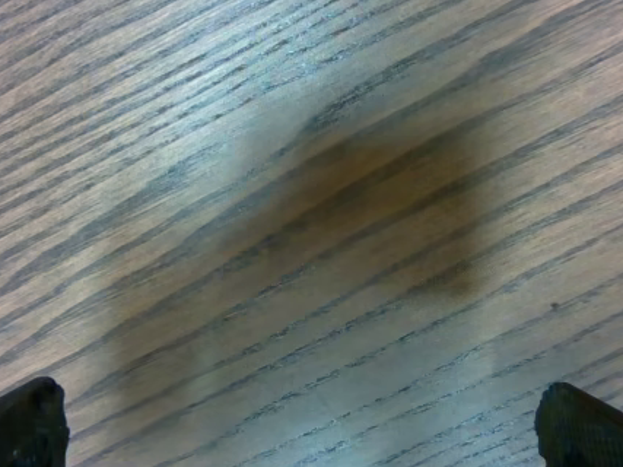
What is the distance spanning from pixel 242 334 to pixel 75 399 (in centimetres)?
5.2

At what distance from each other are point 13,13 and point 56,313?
0.076 m

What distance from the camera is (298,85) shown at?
0.373 feet

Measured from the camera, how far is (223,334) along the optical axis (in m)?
0.127

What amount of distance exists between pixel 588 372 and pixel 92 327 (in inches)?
5.29

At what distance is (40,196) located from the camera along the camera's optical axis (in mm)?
122

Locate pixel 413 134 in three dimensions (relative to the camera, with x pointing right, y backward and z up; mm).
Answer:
(25, -115, 24)

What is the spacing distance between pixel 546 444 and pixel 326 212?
6.9cm

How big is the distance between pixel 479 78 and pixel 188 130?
0.071m

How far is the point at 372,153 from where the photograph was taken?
0.116m

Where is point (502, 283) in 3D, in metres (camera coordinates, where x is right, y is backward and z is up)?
(0.049, -0.122, -0.013)

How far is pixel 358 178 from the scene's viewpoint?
4.63 inches

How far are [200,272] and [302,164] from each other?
0.039 meters

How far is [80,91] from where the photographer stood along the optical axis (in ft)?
0.380

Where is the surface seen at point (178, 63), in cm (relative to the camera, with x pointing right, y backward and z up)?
(-3.2, -11.4, 4.1)

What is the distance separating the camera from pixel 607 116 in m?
0.112

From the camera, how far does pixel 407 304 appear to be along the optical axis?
0.124m

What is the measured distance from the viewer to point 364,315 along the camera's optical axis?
125 mm
